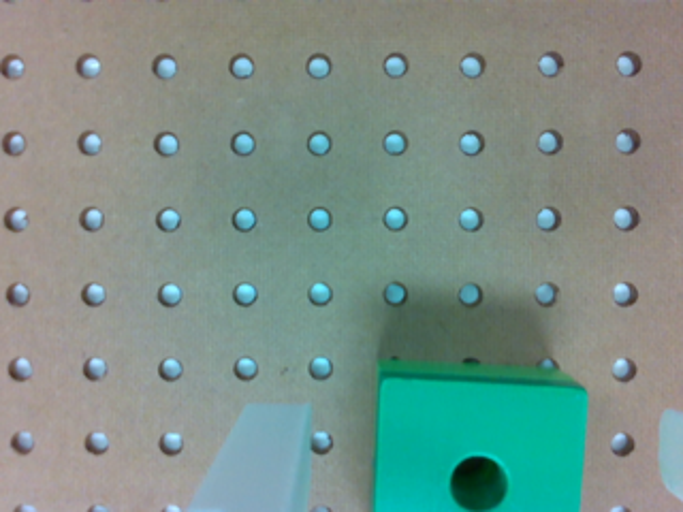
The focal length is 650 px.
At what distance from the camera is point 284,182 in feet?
0.692

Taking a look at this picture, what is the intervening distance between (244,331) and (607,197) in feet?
0.408

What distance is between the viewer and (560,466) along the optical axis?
0.601 feet

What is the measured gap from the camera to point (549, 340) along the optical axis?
0.212m

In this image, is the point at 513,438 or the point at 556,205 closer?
the point at 513,438

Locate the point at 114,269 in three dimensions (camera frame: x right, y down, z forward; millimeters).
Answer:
(-74, 5, 213)

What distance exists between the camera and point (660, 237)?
8.30 inches

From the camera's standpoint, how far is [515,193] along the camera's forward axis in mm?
210

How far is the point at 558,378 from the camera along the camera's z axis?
19.4 cm

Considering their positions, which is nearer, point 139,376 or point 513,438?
point 513,438

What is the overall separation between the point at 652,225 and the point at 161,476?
0.585 ft

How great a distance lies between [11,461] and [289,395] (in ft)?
0.306

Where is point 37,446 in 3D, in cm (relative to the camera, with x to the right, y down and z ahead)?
(-10.0, 6.3, 21.6)

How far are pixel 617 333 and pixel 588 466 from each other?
4.4 centimetres

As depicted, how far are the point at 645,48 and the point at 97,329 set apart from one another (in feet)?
0.646

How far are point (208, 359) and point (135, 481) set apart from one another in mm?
47

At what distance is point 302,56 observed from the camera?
0.209m

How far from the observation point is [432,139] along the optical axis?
21.0 cm

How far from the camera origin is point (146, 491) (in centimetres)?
21.6

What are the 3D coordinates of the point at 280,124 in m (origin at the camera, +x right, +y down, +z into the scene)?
(-0.020, -0.042, 0.210)
